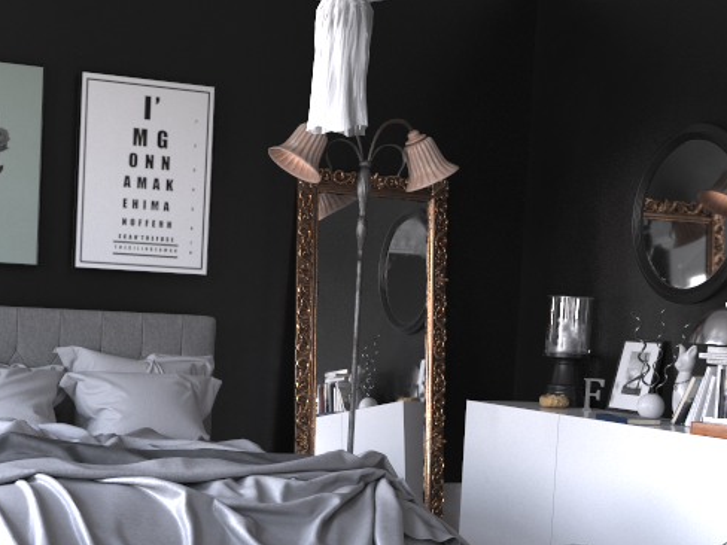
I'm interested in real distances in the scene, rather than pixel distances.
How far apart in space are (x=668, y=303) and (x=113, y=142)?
311cm

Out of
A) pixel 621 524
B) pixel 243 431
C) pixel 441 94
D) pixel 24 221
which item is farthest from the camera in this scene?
pixel 441 94

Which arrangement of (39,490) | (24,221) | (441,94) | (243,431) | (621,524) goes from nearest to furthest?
(39,490), (621,524), (24,221), (243,431), (441,94)

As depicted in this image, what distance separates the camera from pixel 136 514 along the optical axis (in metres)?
4.62

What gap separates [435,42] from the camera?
820 cm

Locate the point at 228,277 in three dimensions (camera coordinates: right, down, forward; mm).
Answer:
(-776, 30, 7597)

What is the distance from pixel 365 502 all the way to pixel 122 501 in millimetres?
944

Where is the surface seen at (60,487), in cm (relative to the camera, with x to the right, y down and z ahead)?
(-108, 76, 459)

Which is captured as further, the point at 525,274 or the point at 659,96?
the point at 525,274

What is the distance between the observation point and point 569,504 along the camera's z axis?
6.69 m

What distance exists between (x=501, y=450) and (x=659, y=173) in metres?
1.71

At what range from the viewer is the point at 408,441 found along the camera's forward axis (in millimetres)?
7918

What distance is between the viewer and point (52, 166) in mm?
7157

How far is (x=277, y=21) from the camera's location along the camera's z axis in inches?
305

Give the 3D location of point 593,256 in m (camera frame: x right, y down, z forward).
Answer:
(1.32, -0.08, 7.79)

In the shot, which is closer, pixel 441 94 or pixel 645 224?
pixel 645 224

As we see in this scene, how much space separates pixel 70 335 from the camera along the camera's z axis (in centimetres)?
701

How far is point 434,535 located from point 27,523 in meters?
1.58

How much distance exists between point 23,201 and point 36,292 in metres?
0.49

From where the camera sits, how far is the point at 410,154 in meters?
7.35

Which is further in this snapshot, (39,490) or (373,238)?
(373,238)

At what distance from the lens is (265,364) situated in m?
7.69

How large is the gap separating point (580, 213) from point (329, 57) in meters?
4.34
